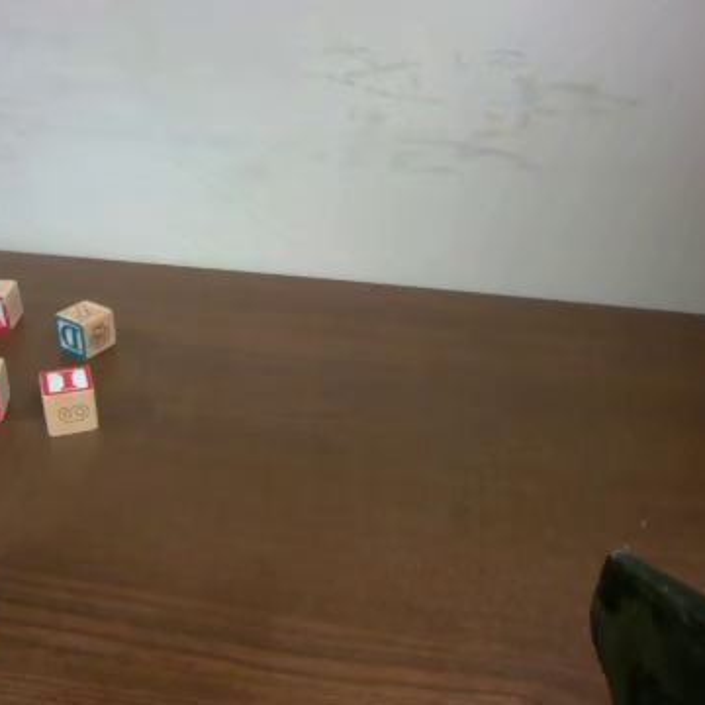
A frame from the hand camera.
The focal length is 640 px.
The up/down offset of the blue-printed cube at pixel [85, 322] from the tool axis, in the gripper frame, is 10.3 centimeters down.
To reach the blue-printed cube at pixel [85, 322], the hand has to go left.
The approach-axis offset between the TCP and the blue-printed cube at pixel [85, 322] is 35.8 centimeters.
